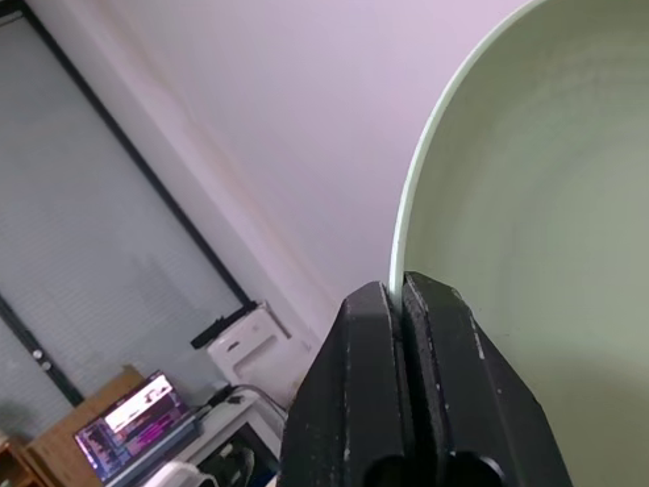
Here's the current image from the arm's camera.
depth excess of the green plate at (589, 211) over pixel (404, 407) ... 64 mm
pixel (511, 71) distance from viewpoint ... 119 mm
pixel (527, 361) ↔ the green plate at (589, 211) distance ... 43 mm
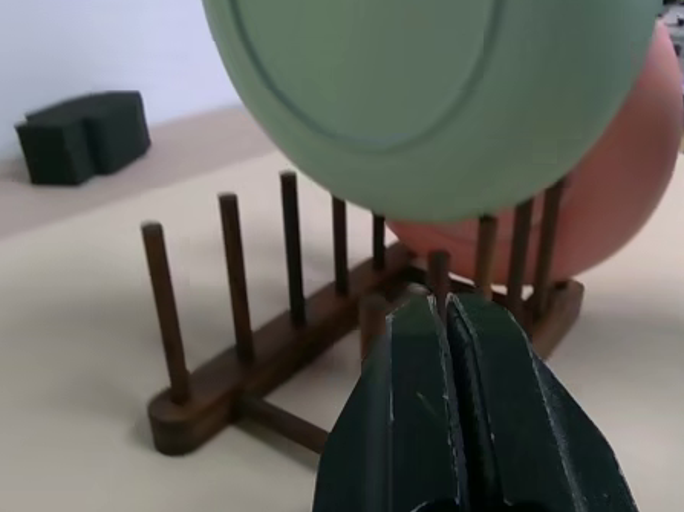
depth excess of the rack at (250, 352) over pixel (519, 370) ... 210 mm
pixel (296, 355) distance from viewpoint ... 295 mm
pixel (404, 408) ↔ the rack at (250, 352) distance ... 223 mm
